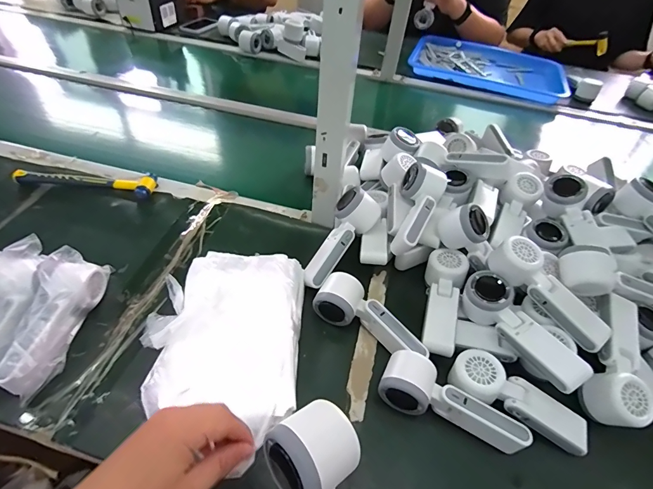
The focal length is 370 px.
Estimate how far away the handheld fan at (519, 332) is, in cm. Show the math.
Opposite edges: (467, 280), (576, 389)
Actual span parallel to the image plane: about 19.5 cm
Span in pixels = sqrt((576 - 467)^2 + (389 - 280)^2) = 154 px
Distance from the camera = focal length * actual span / span in pixels = 370 * 19.5 / 154 = 46.9 cm
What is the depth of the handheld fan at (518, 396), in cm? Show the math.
Opposite edges: (454, 360), (587, 437)
Actual span parallel to the image plane: about 18.2 cm
Span in pixels = sqrt((587 - 454)^2 + (437 - 360)^2) = 154 px
Distance from the camera = focal length * actual span / span in pixels = 370 * 18.2 / 154 = 43.7 cm
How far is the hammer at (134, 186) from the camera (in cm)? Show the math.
Opposite edges: (14, 180), (157, 186)
Actual span parallel to the image plane: about 26.1 cm
Span in pixels = sqrt((157 - 14)^2 + (186 - 180)^2) = 143 px
Distance from the camera = focal length * actual span / span in pixels = 370 * 26.1 / 143 = 67.5 cm
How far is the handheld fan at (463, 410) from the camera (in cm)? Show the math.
Opposite edges: (384, 369), (532, 442)
Actual span parallel to the image plane: about 19.3 cm
Span in pixels = sqrt((532 - 384)^2 + (442 - 369)^2) = 165 px
Distance from the camera = focal length * actual span / span in pixels = 370 * 19.3 / 165 = 43.3 cm
